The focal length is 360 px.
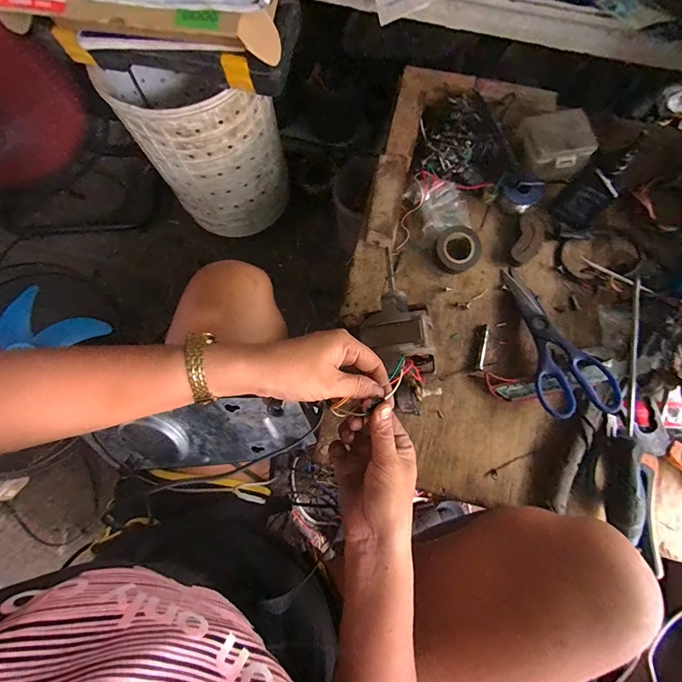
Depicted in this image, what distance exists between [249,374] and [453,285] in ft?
1.089

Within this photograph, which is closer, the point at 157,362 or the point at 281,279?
the point at 157,362

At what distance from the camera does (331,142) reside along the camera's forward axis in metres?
0.836

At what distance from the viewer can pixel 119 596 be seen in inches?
8.35

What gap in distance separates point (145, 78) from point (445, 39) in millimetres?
564

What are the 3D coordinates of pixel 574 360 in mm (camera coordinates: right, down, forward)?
(278, 23, 425)

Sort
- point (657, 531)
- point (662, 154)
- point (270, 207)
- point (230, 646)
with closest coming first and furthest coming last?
point (230, 646), point (657, 531), point (662, 154), point (270, 207)

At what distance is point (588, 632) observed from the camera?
0.290 metres

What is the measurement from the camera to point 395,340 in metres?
0.384

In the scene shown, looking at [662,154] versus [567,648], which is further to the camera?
[662,154]

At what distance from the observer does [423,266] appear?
502 millimetres

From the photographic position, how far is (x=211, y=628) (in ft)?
0.724

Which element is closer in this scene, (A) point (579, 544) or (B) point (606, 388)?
(A) point (579, 544)

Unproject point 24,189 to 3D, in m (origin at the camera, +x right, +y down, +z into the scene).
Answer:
(-0.692, -0.331, 0.780)

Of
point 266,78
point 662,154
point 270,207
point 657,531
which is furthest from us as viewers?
point 270,207

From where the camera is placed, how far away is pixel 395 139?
0.508 meters

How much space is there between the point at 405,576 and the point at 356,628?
55 millimetres

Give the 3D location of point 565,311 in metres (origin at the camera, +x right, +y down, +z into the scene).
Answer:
(0.302, -0.039, 0.480)

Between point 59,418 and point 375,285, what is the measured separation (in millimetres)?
365

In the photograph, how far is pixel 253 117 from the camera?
57.4 centimetres

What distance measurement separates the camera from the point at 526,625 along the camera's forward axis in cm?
30.5

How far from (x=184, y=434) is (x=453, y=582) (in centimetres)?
30.7

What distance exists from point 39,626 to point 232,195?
0.667m
